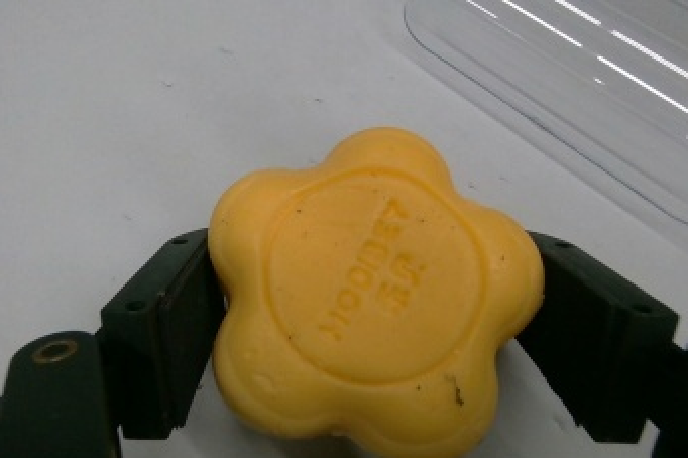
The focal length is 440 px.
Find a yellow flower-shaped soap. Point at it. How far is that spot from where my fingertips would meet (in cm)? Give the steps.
Where the fingertips would meet: pixel (360, 267), depth: about 11.2 cm
Yellow flower-shaped soap: pixel (382, 275), depth: about 7.7 cm
Ahead = object depth - fingertip depth = 7.7 - 11.2 = -3.5 cm
Right of the fingertips: about 0.1 cm
Down from the fingertips: about -0.1 cm
Distance = sqrt(ahead^2 + right^2 + down^2) = sqrt((-3.5)^2 + 0.1^2 + (-0.1)^2) = 3.5 cm
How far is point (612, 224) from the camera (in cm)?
12.2
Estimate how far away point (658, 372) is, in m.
0.067
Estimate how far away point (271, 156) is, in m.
0.128
